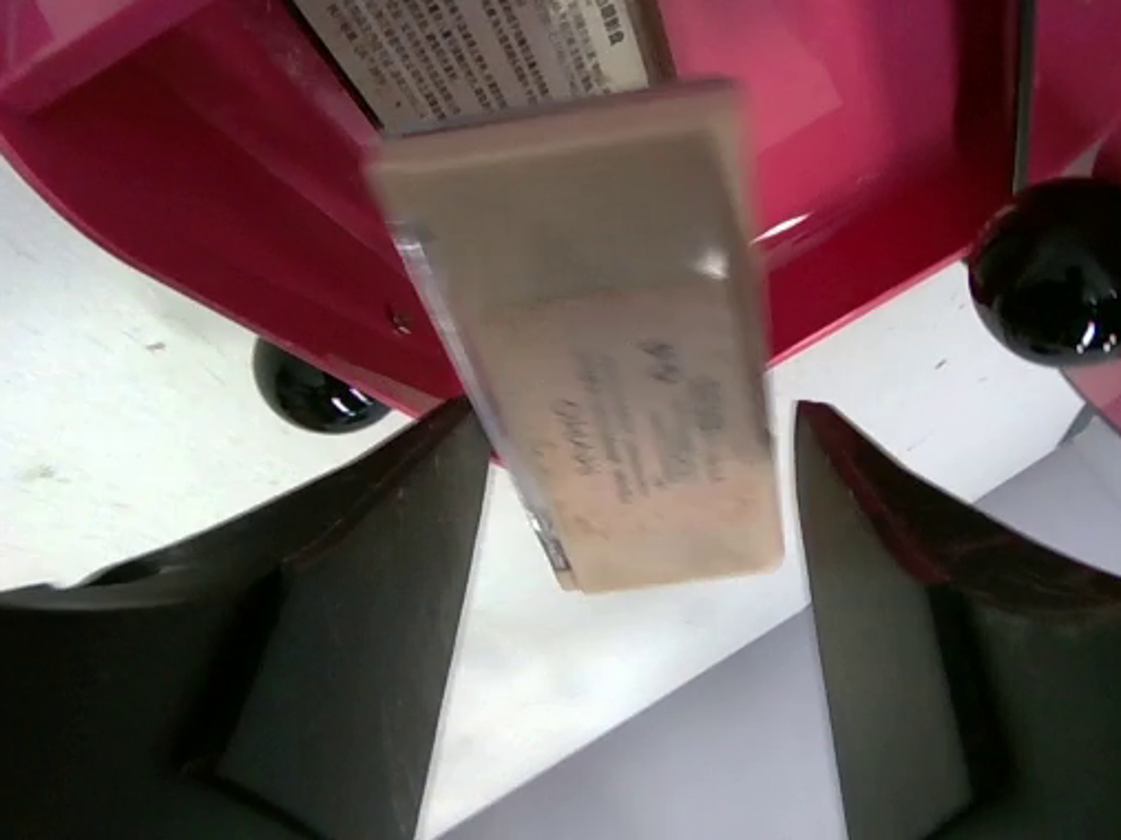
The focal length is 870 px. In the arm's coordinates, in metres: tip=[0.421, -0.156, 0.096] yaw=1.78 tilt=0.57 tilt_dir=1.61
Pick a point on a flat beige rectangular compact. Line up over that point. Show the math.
Flat beige rectangular compact: pixel (598, 343)
Going straight down, the gripper lands at: (637, 415)
Offset right in the picture ~ -0.007 m
Offset up in the picture ~ 0.037 m
Picture right, in the arm's axes = (cos(yaw), sin(yaw)) = (cos(1.78), sin(1.78)) = (-0.208, 0.978)
Picture up, in the arm's axes = (-sin(yaw), cos(yaw)) = (-0.978, -0.208)
Move = offset right * picture right + offset up * picture up = -0.007 * (-0.208, 0.978) + 0.037 * (-0.978, -0.208) = (-0.035, -0.015) m
Target = tip + move = (0.421, -0.156) + (-0.035, -0.015) = (0.386, -0.171) m
Distance to move = sqrt((-0.035)**2 + (-0.015)**2) = 0.038 m
Lined up to begin with (within 0.02 m)? 0.038 >= 0.02, so no
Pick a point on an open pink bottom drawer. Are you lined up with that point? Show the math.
Open pink bottom drawer: pixel (863, 111)
Going straight down, the gripper lands at: (637, 415)
Offset right in the picture ~ 0.096 m
Offset up in the picture ~ -0.018 m (as if seen from straight overhead; perspective puts the point's pixel above the landing spot)
Picture right, in the arm's axes = (cos(yaw), sin(yaw)) = (cos(1.78), sin(1.78)) = (-0.208, 0.978)
Picture up, in the arm's axes = (-sin(yaw), cos(yaw)) = (-0.978, -0.208)
Move = offset right * picture right + offset up * picture up = 0.096 * (-0.208, 0.978) + (-0.018) * (-0.978, -0.208) = (-0.002, 0.098) m
Target = tip + move = (0.421, -0.156) + (-0.002, 0.098) = (0.419, -0.058) m
Distance to move = sqrt((-0.002)**2 + 0.098**2) = 0.098 m
Lined up (within 0.02 m)? 0.098 >= 0.02, so no
